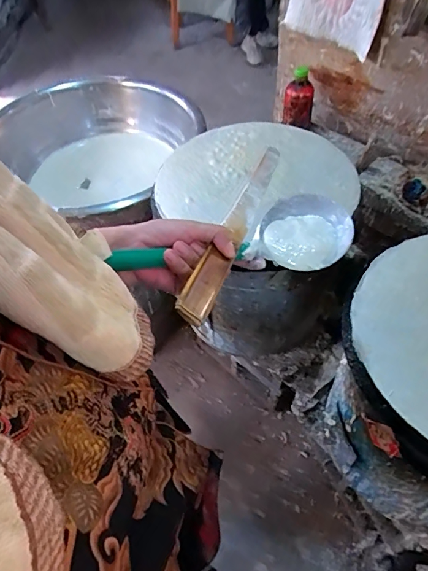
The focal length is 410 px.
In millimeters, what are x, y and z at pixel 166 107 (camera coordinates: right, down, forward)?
(-154, -574, 1330)

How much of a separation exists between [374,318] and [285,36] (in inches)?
39.71

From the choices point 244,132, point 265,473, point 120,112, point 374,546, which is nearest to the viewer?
point 244,132

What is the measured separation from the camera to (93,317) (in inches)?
9.14

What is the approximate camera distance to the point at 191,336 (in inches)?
62.24

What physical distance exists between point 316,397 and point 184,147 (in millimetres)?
644

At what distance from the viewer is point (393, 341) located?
0.560 metres

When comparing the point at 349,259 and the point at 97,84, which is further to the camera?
the point at 97,84

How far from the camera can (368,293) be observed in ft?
2.015

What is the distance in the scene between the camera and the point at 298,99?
3.509ft

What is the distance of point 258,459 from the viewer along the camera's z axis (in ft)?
4.211

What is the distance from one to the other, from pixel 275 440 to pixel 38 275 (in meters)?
1.268

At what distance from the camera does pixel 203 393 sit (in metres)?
1.426

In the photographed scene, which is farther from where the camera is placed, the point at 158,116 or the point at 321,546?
the point at 158,116

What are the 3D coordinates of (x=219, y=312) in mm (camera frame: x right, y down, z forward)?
(11, 59, 894)

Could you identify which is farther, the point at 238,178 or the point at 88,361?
the point at 238,178

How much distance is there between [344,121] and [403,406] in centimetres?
105.9

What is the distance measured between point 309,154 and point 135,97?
0.762m

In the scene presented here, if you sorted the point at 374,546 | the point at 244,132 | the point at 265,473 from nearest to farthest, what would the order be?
the point at 244,132 → the point at 374,546 → the point at 265,473

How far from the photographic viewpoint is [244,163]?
80.3 centimetres

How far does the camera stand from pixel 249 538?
1.147 meters

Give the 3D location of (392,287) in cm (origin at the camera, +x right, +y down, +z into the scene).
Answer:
(26.9, 0.3, 62.2)

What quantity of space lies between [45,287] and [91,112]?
1398 millimetres
